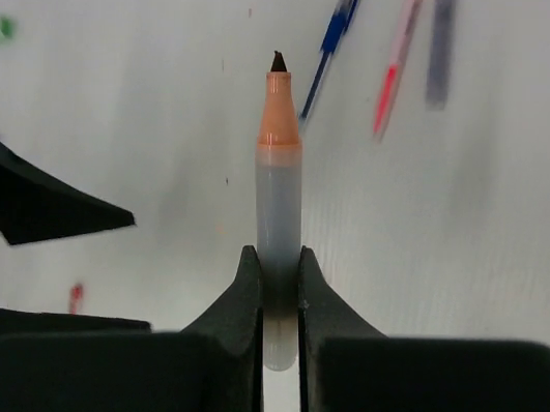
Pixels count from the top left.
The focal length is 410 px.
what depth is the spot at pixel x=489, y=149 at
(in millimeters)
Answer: 252 mm
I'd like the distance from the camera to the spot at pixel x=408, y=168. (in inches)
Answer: 11 in
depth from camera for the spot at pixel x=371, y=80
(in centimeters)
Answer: 28 cm
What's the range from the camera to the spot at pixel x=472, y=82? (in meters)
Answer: 0.26 m
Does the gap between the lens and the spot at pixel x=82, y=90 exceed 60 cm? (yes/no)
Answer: no
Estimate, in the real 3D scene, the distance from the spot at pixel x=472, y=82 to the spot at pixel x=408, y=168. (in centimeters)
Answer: 7 cm
